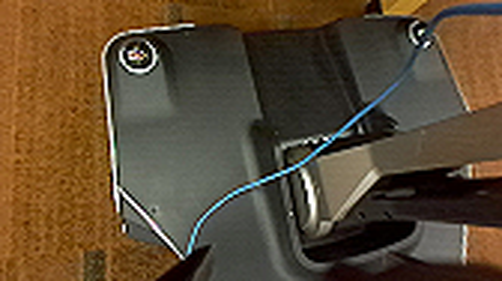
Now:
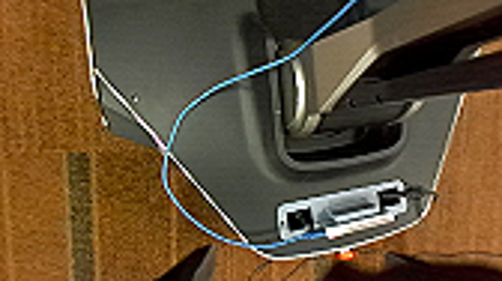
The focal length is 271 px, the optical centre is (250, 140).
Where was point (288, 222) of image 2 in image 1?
out of view
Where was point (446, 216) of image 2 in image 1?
out of view
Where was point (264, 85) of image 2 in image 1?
[276, 190]
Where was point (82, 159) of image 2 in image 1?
[97, 257]
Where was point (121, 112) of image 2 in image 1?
[142, 224]
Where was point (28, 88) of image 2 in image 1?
[51, 190]
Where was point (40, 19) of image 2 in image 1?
[67, 127]
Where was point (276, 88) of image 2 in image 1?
[287, 192]
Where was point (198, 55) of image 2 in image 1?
[213, 164]
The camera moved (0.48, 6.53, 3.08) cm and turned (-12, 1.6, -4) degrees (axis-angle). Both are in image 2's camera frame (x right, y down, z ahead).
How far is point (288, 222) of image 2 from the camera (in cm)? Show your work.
Same point in image 1: out of view, so can't triangulate
Depth ≈ 39.3 cm
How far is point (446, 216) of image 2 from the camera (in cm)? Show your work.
Same point in image 1: out of view, so can't triangulate
Depth ≈ 91.6 cm
